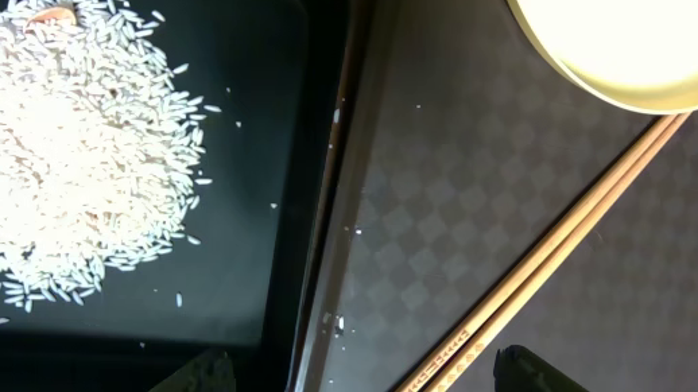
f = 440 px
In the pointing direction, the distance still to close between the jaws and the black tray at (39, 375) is 2.2 in.
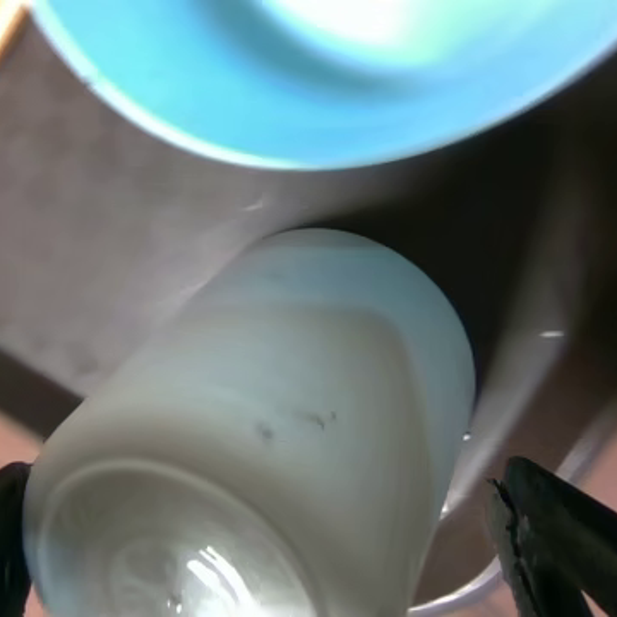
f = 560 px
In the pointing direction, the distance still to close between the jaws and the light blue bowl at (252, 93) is 2.2 in.
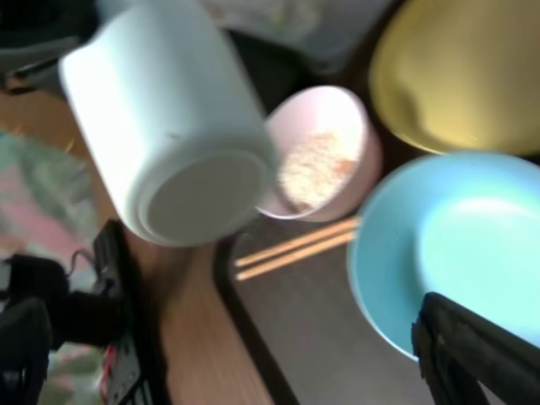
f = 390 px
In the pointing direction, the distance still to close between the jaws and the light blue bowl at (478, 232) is 5.5 in.
